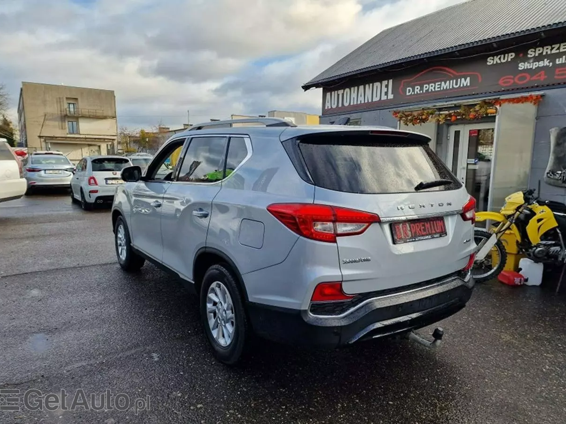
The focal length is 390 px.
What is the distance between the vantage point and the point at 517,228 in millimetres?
5271

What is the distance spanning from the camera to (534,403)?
263cm

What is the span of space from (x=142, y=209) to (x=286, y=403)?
277 centimetres

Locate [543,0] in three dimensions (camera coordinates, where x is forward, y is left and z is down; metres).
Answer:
(8.49, -5.67, -4.61)

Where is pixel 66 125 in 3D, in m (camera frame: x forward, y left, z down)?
(52.36, 28.64, -11.43)

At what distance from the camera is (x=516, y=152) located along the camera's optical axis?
7126 mm

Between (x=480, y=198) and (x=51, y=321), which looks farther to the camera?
(x=480, y=198)

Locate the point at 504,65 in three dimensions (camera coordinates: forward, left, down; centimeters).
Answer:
(748, -424, -282)

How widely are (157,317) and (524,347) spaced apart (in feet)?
11.2

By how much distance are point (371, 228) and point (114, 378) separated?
84.7 inches

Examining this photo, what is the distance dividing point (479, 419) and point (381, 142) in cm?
193

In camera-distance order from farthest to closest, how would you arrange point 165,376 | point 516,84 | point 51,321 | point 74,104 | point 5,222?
point 74,104 > point 5,222 > point 516,84 > point 51,321 > point 165,376

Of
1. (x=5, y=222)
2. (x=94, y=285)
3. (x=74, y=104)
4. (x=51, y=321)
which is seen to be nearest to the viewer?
(x=51, y=321)

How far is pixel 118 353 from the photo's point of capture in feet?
10.6

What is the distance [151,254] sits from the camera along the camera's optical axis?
4.31 meters

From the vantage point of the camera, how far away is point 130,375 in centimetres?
292

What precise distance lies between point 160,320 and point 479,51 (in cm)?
773

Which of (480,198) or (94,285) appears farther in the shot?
(480,198)

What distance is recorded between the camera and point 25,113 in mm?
50419

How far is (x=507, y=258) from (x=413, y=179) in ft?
11.9

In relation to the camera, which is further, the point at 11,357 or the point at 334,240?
the point at 11,357

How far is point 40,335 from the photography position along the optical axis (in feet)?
11.7

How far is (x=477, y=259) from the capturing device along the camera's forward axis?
5317 millimetres
